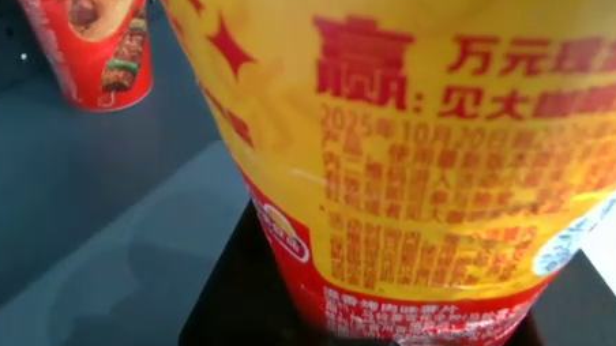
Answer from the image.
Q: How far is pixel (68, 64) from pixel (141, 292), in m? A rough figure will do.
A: It's about 0.16 m.
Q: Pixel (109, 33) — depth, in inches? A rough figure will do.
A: The depth is 12 in.
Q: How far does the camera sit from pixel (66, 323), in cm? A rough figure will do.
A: About 26 cm.
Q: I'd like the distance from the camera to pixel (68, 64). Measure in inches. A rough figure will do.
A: It's 12 in away.
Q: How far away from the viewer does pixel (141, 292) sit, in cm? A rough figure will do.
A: Roughly 27 cm.
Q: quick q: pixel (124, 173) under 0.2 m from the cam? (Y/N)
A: N.
